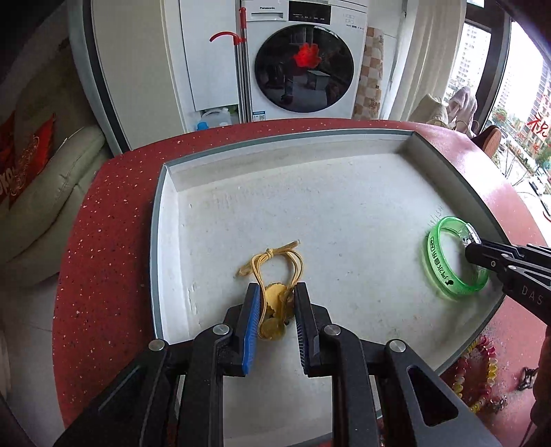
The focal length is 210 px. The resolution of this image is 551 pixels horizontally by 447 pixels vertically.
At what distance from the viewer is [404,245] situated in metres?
0.150

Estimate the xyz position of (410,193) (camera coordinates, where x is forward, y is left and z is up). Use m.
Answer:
(0.185, -0.136, 0.043)

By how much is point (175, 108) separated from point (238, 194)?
0.682m

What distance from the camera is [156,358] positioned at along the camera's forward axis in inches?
2.22

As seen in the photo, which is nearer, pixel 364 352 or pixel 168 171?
pixel 364 352

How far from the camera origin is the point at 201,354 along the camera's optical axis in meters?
0.062

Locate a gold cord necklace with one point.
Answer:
(272, 297)

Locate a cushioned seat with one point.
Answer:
[51,192]

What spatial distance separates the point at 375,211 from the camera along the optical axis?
6.68 inches

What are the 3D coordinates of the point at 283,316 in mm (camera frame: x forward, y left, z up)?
(116, -3, -47)

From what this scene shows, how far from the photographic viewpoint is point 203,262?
14.4 centimetres

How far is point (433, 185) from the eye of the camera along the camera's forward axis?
196 millimetres

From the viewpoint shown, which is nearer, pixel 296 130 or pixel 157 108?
pixel 296 130

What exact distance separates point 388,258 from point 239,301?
0.111m

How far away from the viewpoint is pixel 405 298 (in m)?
0.125

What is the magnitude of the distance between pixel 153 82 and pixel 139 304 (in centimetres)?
74.5

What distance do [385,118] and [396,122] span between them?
1.041 m

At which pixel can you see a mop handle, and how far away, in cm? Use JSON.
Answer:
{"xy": [244, 68], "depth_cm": 61.1}

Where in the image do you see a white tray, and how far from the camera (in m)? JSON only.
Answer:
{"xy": [179, 220], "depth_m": 0.163}

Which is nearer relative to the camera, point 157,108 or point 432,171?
point 432,171

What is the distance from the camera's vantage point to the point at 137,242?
15.8cm

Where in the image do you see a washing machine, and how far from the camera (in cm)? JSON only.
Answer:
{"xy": [306, 58], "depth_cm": 72.9}
